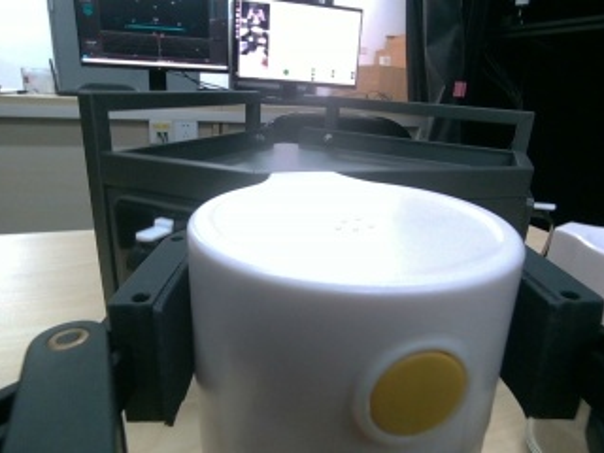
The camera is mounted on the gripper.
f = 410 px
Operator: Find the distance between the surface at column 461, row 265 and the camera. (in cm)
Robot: 6.2 cm
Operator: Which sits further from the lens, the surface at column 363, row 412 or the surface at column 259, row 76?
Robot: the surface at column 259, row 76
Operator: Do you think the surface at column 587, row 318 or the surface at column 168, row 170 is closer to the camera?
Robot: the surface at column 587, row 318
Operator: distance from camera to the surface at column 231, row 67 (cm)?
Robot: 180.6 cm
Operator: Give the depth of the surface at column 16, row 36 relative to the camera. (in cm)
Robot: 322.5 cm
